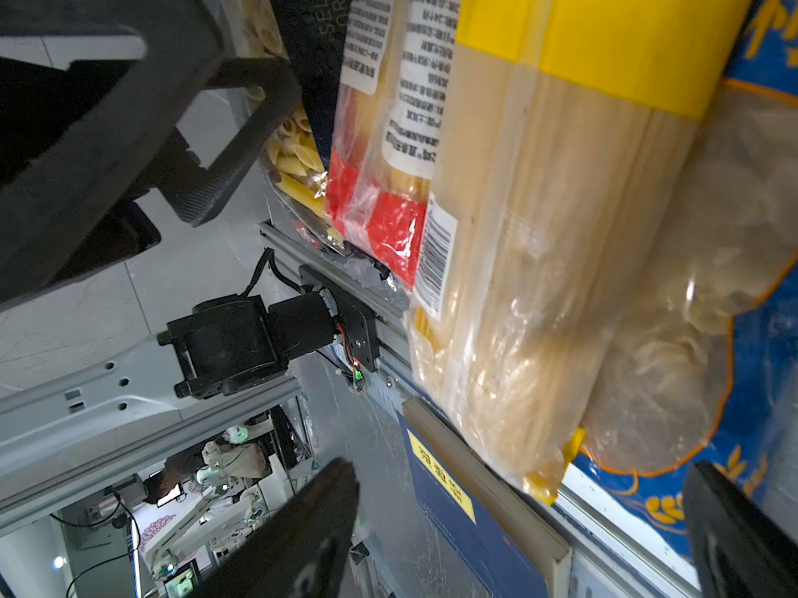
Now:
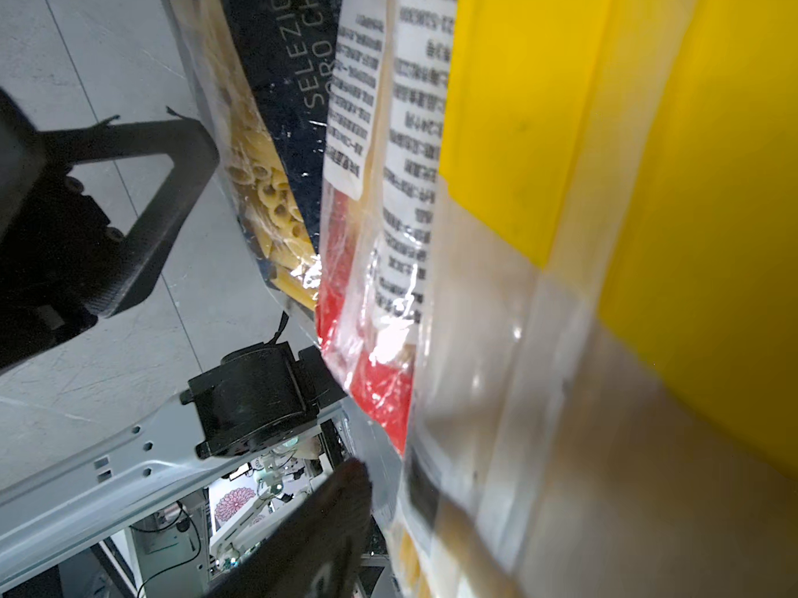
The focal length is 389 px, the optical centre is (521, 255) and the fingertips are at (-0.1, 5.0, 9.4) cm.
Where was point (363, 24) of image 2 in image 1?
out of view
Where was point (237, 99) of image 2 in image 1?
[261, 27]
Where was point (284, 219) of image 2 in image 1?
[293, 130]
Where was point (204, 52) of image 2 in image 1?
out of view
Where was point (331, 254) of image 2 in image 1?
[348, 138]
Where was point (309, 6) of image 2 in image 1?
out of view
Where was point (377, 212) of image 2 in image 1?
[394, 89]
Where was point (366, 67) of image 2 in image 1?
out of view
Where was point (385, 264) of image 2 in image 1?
[404, 116]
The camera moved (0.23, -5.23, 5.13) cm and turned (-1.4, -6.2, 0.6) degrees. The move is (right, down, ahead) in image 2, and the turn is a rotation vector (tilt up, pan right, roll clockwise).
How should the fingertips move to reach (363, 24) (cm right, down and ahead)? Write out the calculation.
In image 1: out of view, so can't triangulate
Estimated depth ≈ 10.8 cm
Right of the camera ≈ -4.4 cm
Down from the camera ≈ -6.0 cm
From the fingertips = (right, down, depth) - fingertips = (-4.4, -6.0, 10.8) - (-0.1, 5.0, 9.4) = (-4.3, -11.0, 1.4) cm
If I closed now, would that point be between the fingertips? no
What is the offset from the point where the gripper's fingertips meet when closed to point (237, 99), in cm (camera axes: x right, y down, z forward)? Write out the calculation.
In image 1: (261, 27)
Lens distortion: small
With the camera's turn undone = (261, 27) rotated by (1.4, 6.2, -0.6) degrees = (313, 31)
Disparity in x = 313 - 237 = 76 px
Pixels from centre = 313 - 521 = -208 px
Depth = (focal length × move right - pixels from centre × move ahead) / disparity = (389 × 0.23 - (-208) × 5.13) / 76 = (89.47 - (-1067.04)) / 76 = 1156.51 / 76 = 15.2 cm
Right of the camera ≈ -11.0 cm
Down from the camera ≈ -5.8 cm
From the fingertips = (right, down, depth) - fingertips = (-11.0, -5.8, 15.2) - (-0.1, 5.0, 9.4) = (-10.9, -10.8, 5.8) cm
If I closed now, would that point be between the fingertips? no
